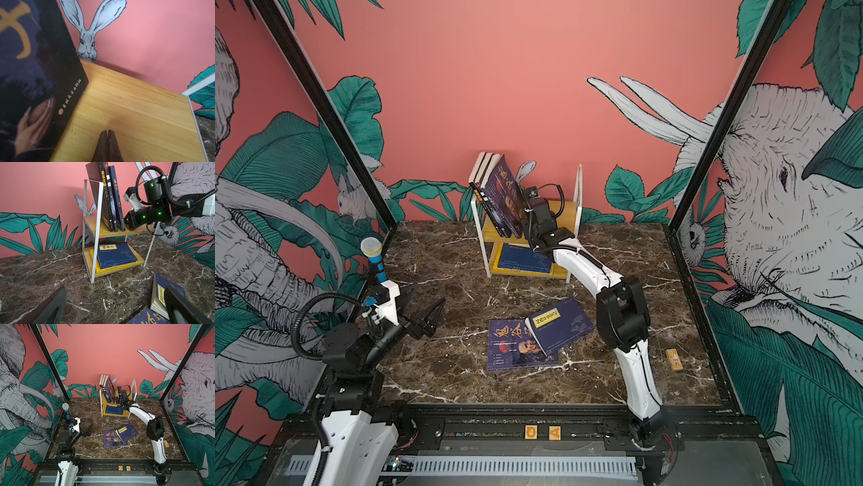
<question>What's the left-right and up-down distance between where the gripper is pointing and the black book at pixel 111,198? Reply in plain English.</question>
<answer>Move 0.6 cm to the left and 3.9 cm up to align with the black book at pixel 111,198.</answer>
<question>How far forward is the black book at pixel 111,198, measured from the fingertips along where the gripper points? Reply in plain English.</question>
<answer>Approx. 26.9 cm.</answer>
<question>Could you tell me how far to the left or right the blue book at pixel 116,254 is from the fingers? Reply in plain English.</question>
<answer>About 1.7 cm to the right.</answer>
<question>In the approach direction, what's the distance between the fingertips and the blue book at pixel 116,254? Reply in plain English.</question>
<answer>About 33.6 cm, forward only.</answer>
